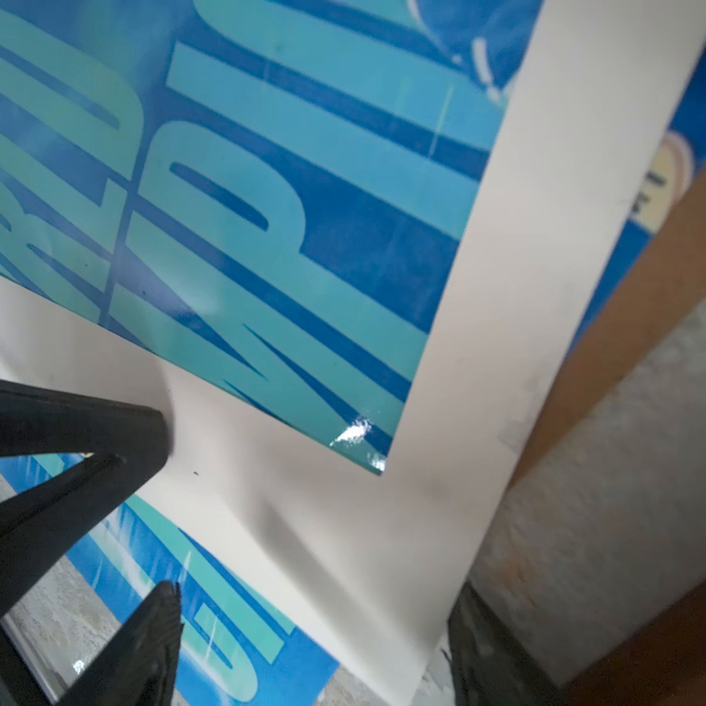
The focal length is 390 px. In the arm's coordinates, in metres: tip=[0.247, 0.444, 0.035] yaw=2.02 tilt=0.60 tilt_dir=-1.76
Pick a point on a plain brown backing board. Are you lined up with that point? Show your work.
Plain brown backing board: pixel (705, 246)
Spot straight below the gripper: (341, 571)
Offset right in the image: about 0.067 m
Offset up in the image: about 0.074 m
Image right, in the arm's axes = (cos(yaw), sin(yaw)) = (cos(2.02), sin(2.02)) = (-0.434, 0.901)
Image up, in the arm's axes = (-sin(yaw), cos(yaw)) = (-0.901, -0.434)
Move = offset right * image right + offset up * image up = 0.067 * (-0.434, 0.901) + 0.074 * (-0.901, -0.434) = (-0.096, 0.028) m
New position = tip + move = (0.247, 0.444) + (-0.096, 0.028) = (0.151, 0.472) m
Length of the move = sqrt((-0.096)^2 + 0.028^2) = 0.100 m
Lined up (within 0.02 m)? 0.100 >= 0.02, so no
